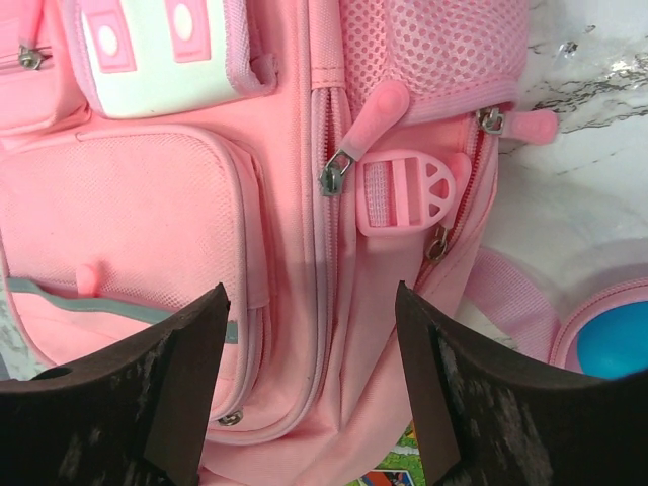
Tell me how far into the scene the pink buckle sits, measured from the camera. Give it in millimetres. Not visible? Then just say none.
155
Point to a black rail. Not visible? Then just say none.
none
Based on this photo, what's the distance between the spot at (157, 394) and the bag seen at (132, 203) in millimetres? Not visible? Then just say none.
136
